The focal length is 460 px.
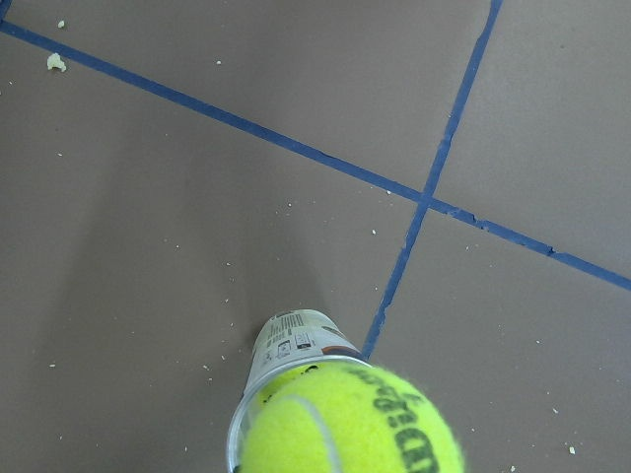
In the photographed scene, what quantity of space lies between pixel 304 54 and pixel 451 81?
0.13 metres

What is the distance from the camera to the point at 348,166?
401mm

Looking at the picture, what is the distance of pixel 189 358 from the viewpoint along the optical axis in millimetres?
384

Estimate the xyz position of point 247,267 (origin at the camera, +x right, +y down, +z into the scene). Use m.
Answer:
(-0.058, 0.024, 0.391)

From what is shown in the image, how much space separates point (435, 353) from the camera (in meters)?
0.40

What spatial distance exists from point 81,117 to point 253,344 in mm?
239

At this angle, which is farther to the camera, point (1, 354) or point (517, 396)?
point (517, 396)

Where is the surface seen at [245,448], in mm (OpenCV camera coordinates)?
(-22, 66, 144)

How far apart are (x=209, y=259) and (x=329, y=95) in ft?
0.58

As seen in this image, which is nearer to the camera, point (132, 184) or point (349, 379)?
point (349, 379)

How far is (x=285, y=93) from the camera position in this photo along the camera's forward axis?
400mm

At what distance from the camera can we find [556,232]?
41.4 centimetres

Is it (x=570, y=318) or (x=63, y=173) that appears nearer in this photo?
(x=63, y=173)

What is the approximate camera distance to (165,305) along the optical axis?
15.12 inches

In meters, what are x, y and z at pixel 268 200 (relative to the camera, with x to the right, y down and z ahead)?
(-0.041, -0.033, 0.395)

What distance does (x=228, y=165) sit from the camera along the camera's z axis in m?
0.39

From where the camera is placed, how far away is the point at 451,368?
1.315 feet

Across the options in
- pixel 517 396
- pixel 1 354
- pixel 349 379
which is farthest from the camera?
pixel 517 396

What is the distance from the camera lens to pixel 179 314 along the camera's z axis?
15.15 inches

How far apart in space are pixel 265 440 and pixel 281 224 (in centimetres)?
26.8

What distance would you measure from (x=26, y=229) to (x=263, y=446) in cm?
33.7

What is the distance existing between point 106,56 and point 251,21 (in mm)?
127

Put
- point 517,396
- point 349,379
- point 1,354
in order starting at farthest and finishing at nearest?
point 517,396 → point 1,354 → point 349,379
